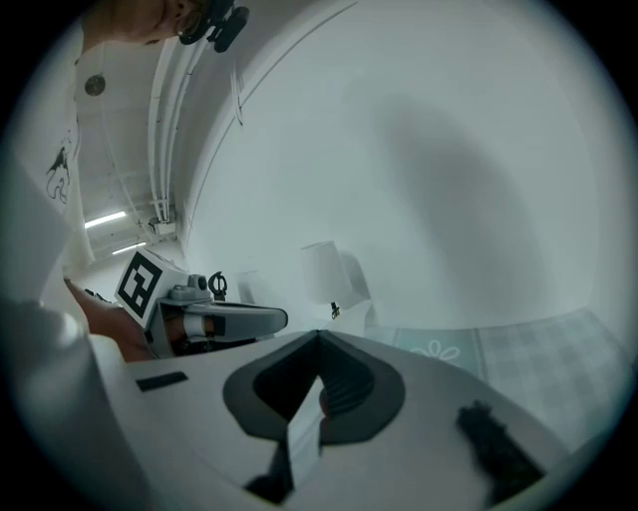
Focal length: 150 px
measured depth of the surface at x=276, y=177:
66.2 centimetres
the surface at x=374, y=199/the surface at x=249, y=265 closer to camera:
the surface at x=374, y=199
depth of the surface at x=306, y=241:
65.1 centimetres
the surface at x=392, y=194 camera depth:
40.1 centimetres
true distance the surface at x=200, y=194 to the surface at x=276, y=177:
145.5 centimetres
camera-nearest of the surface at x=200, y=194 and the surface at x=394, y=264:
the surface at x=394, y=264
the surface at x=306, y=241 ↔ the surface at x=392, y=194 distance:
38.7 centimetres
